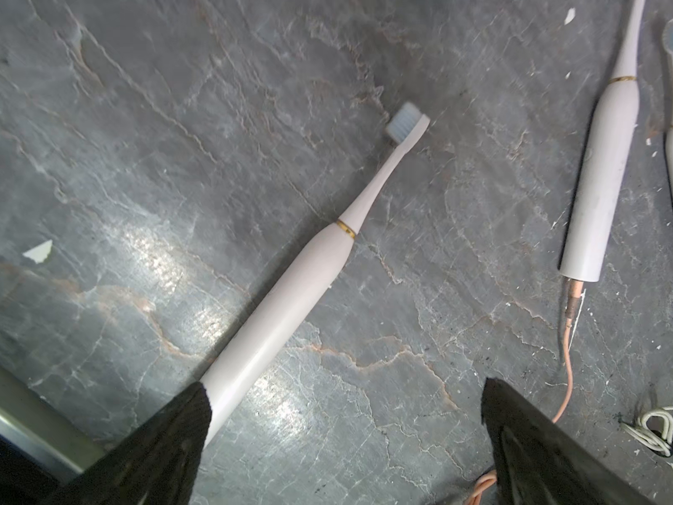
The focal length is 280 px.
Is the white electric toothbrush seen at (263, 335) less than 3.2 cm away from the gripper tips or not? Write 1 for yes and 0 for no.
0
